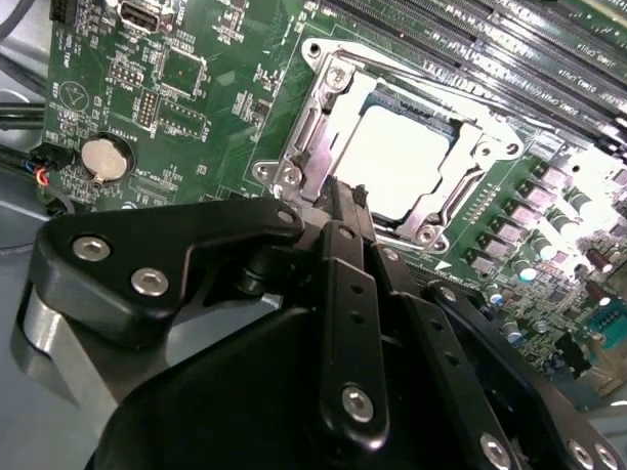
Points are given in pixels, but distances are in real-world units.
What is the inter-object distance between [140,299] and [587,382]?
239 millimetres

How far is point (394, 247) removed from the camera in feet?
0.664

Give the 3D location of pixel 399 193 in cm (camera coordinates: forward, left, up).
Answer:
(17.9, -3.8, 1.9)

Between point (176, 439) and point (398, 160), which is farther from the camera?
point (398, 160)

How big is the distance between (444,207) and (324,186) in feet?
0.184

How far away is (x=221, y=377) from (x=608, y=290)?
0.732 feet

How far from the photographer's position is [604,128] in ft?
0.538

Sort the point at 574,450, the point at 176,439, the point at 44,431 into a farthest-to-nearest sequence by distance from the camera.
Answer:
the point at 44,431, the point at 574,450, the point at 176,439

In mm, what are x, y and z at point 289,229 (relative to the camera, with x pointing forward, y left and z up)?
(108, 6, 1)

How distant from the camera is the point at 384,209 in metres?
0.184

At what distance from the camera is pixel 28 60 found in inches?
6.97

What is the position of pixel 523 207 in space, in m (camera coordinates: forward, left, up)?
(0.182, -0.094, 0.012)

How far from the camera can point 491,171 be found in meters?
0.181

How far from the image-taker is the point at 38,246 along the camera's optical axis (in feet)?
0.223

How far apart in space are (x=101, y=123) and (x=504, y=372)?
0.586 ft

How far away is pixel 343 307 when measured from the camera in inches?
3.28

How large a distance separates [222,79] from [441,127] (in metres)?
0.091

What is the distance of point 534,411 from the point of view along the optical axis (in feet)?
0.291

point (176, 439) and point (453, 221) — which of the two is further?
point (453, 221)

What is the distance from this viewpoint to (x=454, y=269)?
21.0 centimetres

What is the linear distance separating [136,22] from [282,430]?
0.144 meters

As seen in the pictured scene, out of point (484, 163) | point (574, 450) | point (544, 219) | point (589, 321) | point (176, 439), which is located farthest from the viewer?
point (589, 321)

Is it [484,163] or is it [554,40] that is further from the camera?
[484,163]
